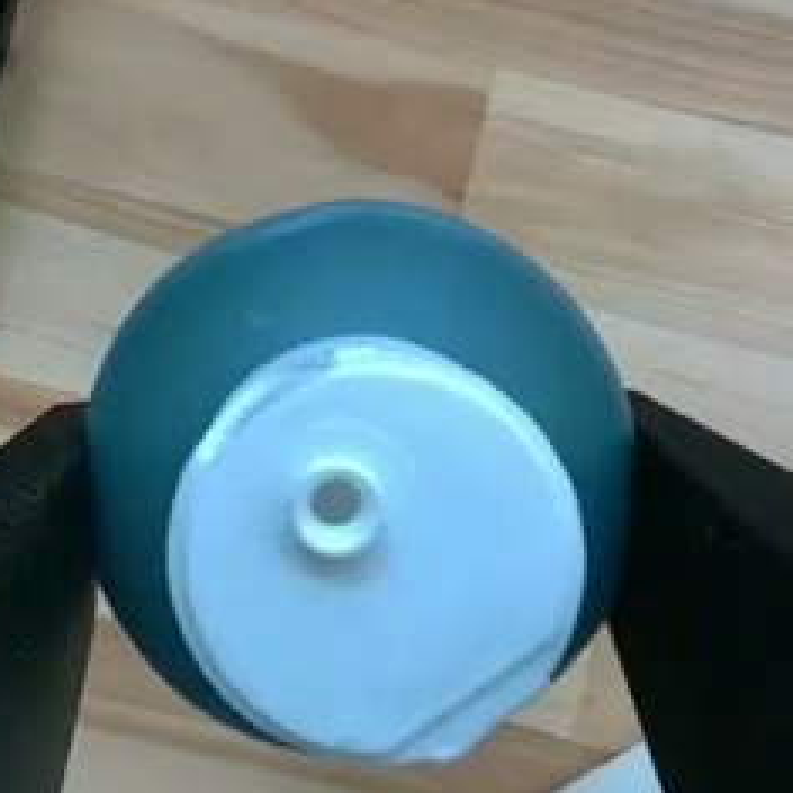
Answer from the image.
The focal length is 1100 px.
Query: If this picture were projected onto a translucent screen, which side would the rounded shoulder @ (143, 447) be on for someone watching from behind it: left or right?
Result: right
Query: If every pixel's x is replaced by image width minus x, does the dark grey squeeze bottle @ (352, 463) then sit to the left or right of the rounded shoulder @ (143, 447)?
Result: left
